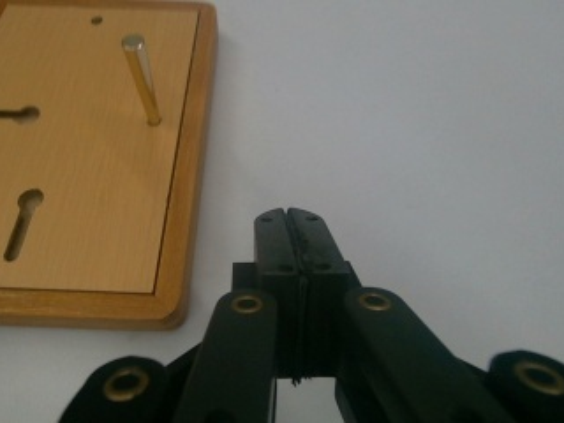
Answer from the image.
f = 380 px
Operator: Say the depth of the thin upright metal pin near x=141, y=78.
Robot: 140 mm
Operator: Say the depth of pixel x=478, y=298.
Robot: 161 mm
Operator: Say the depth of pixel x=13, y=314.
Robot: 125 mm
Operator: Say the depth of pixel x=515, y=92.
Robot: 219 mm
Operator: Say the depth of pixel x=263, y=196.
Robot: 175 mm
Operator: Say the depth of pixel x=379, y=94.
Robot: 211 mm
